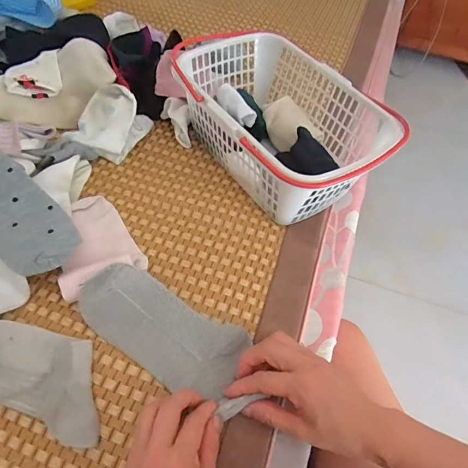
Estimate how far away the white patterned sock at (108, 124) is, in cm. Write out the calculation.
Edge pixels: (130, 91), (88, 147)
Actual span ≈ 9.7 cm
Span in the image = √((130 − 88)² + (147 − 91)²) = 70 px
Focal length ≈ 380 px
Distance from the camera = focal length × actual span ÷ span in the image = 380 × 9.7 ÷ 70 = 52.7 cm
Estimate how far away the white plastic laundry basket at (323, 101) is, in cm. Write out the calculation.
Edge pixels: (184, 41), (340, 198)
Actual span ≈ 30.1 cm
Span in the image = √((340 − 184)² + (198 − 41)²) = 221 px
Distance from the camera = focal length × actual span ÷ span in the image = 380 × 30.1 ÷ 221 = 51.8 cm
